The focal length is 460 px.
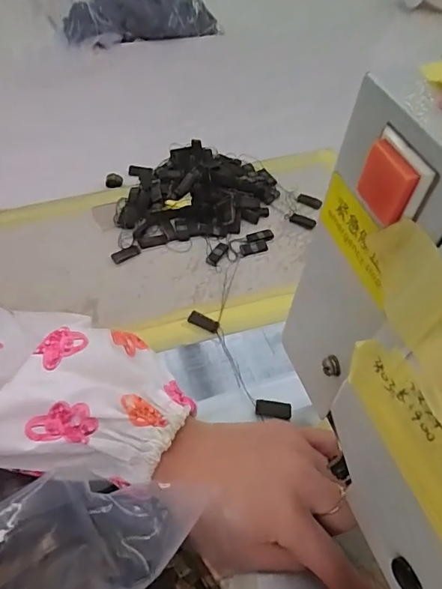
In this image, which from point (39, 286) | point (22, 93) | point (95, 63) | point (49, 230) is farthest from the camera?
point (22, 93)

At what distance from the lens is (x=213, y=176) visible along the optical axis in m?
0.432

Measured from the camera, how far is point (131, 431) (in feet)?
0.799

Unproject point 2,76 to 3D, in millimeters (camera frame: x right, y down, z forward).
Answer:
(-327, -326, 692)

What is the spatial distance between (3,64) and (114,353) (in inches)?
24.17

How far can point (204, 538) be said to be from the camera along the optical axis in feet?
0.784

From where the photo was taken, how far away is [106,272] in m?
0.379

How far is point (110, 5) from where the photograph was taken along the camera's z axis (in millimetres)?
600

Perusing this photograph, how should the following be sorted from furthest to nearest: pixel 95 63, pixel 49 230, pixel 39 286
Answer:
1. pixel 95 63
2. pixel 49 230
3. pixel 39 286

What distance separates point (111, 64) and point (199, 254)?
0.432 meters

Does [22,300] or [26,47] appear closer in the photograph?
[22,300]

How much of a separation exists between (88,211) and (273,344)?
0.205 metres

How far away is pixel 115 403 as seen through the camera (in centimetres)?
24.2

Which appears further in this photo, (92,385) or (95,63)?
(95,63)

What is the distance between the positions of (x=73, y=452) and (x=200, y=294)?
16.7 cm

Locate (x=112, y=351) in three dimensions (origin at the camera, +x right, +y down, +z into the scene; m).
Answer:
(-0.061, 0.032, 0.259)

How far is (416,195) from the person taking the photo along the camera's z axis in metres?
0.105

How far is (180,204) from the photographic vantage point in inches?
16.22

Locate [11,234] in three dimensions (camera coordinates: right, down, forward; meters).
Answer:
(-0.178, -0.051, 0.393)

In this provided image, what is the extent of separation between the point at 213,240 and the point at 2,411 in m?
0.231

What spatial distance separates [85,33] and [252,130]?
291 millimetres

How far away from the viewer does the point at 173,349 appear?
0.338 m

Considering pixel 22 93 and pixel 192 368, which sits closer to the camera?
pixel 192 368
